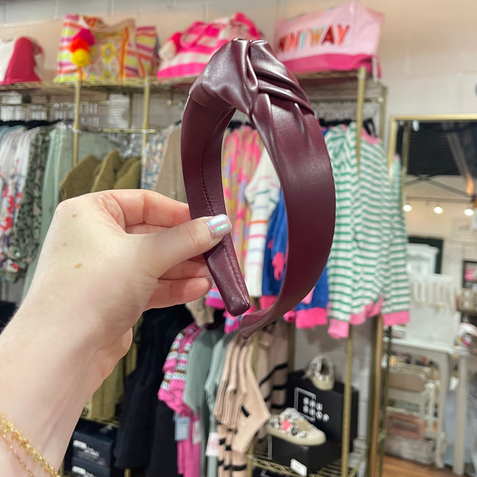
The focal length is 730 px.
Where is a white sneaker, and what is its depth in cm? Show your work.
Pixel: (294, 428)
Edges: (269, 419), (325, 439)
Span in the image = √((325 − 269)² + (439 − 419)²) = 59 px
Physical span ≈ 17.8 cm
Depth = focal length × physical span / span in the image = 730 × 17.8 / 59 = 220.2 cm
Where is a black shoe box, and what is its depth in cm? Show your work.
Pixel: (323, 405)
Edges: (287, 381), (357, 429)
Span in the image = √((357 − 287)² + (429 − 381)²) = 85 px
Physical span ≈ 25.6 cm
Depth = focal length × physical span / span in the image = 730 × 25.6 / 85 = 219.9 cm
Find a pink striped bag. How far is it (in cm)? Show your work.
Pixel: (329, 39)
Edges: (275, 47), (380, 32)
Span in the image = √((380 − 275)² + (47 − 32)²) = 106 px
Physical span ≈ 31.1 cm
Depth = focal length × physical span / span in the image = 730 × 31.1 / 106 = 214.2 cm
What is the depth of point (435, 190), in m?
2.261
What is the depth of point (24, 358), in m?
1.009
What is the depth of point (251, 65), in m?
1.025
